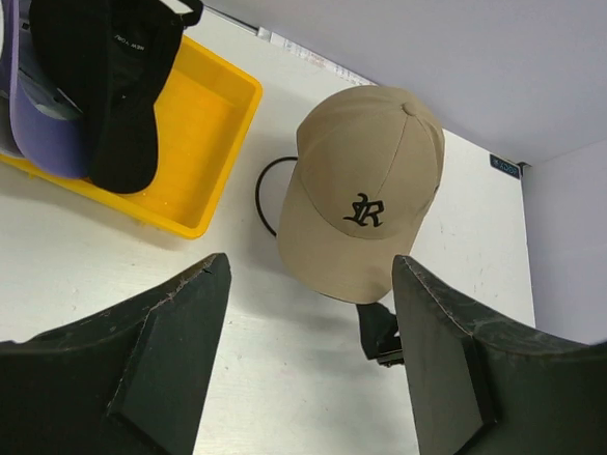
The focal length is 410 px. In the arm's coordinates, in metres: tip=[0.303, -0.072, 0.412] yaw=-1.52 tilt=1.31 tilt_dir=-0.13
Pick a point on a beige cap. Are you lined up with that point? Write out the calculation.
Beige cap: at (365, 180)
Spot straight below the gripper: (128, 338)
Error right in the picture ≈ 0.151 m
Error up in the picture ≈ 0.139 m
Picture right, in the arm's axes = (cos(yaw), sin(yaw)) = (cos(-1.52), sin(-1.52)) = (0.051, -0.999)
Picture up, in the arm's axes = (-sin(yaw), cos(yaw)) = (0.999, 0.051)
Move = error right * picture right + error up * picture up = 0.151 * (0.051, -0.999) + 0.139 * (0.999, 0.051) = (0.147, -0.144) m
Target = tip + move = (0.303, -0.072) + (0.147, -0.144) = (0.450, -0.216) m
Length of the move = sqrt(0.147^2 + (-0.144)^2) = 0.206 m
Lined up (within 0.02 m)? 0.206 >= 0.02, so no
